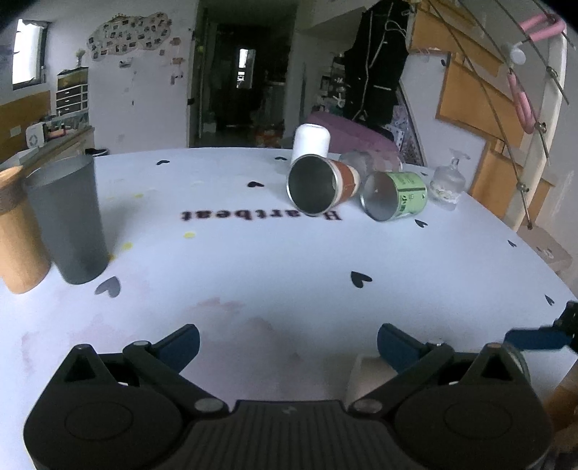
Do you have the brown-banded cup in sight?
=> Yes.
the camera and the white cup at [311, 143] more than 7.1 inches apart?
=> Yes.
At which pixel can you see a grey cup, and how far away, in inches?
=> [67, 221], 6.6 inches
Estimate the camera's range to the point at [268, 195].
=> Around 15.7 inches.
